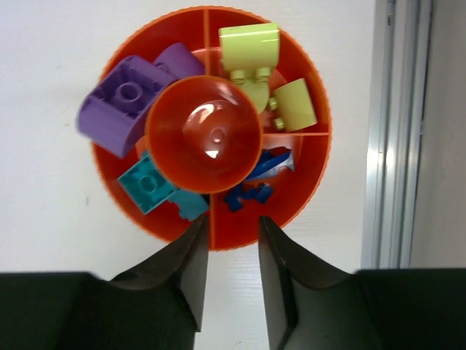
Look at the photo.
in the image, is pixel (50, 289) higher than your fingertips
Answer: no
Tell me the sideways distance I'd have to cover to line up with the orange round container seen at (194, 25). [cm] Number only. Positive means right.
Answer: -2.4
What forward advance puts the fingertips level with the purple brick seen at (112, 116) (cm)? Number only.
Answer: 4.9
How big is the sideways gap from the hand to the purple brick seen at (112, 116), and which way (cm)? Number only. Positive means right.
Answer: -6.6
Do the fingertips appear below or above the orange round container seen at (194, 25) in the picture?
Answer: below
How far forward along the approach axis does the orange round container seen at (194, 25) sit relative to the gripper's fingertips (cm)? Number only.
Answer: 11.0
